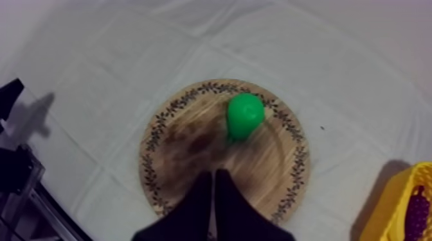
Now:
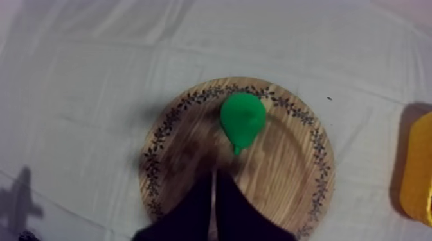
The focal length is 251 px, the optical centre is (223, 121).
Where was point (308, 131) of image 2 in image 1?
[294, 146]
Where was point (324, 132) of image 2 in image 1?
[308, 152]
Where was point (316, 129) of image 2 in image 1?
[302, 147]
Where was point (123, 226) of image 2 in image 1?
[112, 168]
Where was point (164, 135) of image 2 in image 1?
[178, 107]
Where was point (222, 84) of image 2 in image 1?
[238, 84]
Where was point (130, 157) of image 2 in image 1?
[143, 115]
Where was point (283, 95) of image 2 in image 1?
[284, 110]
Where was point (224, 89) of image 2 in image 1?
[238, 89]
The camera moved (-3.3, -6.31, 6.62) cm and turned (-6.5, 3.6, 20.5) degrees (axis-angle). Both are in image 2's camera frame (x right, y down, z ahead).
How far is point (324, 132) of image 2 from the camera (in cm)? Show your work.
Match in image 1: (308, 152)
Lens distortion: too large to triangulate
Depth ≈ 37.2 cm
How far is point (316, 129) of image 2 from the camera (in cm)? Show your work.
Match in image 1: (302, 147)
Lens distortion: too large to triangulate
Depth ≈ 37.5 cm
